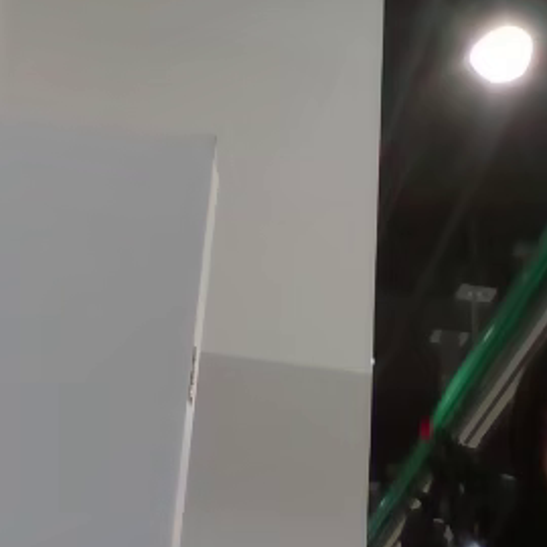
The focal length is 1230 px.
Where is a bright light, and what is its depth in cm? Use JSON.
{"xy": [503, 55], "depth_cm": 373.0}
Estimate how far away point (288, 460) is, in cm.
201.7
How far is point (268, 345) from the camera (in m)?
2.118
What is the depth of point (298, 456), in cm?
202.3
